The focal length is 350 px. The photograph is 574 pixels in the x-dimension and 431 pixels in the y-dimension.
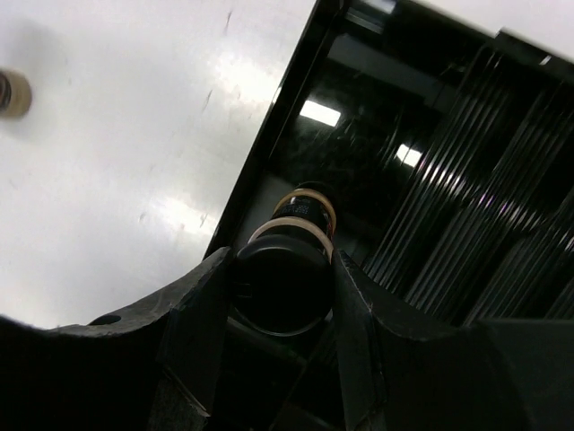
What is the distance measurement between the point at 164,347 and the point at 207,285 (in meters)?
0.034

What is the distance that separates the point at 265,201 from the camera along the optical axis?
251 millimetres

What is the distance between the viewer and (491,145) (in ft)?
0.712

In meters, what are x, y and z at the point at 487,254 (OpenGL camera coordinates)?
(0.127, -0.027, -0.231)

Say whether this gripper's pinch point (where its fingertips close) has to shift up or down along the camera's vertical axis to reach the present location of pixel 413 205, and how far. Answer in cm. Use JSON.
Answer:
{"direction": "up", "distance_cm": 2.4}

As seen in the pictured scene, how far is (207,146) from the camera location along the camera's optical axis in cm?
25.2

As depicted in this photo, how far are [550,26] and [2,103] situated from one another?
0.367 m

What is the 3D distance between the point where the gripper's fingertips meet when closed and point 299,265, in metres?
0.024

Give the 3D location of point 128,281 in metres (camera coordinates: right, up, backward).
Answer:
(-0.132, -0.054, -0.280)

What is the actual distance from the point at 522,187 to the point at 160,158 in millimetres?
246

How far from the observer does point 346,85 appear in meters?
0.230

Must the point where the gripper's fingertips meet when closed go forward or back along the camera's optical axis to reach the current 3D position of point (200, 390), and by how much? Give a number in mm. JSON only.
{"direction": "back", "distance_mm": 50}

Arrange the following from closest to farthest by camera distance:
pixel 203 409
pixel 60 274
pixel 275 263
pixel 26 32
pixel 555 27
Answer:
pixel 203 409 → pixel 275 263 → pixel 555 27 → pixel 26 32 → pixel 60 274

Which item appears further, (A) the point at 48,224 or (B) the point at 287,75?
(A) the point at 48,224

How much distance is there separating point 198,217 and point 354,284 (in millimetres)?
185

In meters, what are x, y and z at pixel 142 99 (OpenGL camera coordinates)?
(-0.110, 0.082, -0.253)

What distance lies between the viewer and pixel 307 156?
0.242 meters

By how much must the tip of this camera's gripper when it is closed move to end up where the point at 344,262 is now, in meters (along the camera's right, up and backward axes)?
(0.023, 0.002, 0.027)

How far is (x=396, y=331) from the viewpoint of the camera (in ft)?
0.208

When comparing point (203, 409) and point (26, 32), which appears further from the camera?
point (26, 32)

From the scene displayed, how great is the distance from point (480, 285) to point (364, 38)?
0.178 meters

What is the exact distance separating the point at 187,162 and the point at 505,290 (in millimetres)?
238

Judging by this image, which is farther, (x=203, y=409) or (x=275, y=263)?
(x=275, y=263)

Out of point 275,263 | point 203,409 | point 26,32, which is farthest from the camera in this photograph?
point 26,32

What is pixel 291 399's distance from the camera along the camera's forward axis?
0.269m

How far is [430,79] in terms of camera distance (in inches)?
8.63

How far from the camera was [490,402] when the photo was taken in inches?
1.30
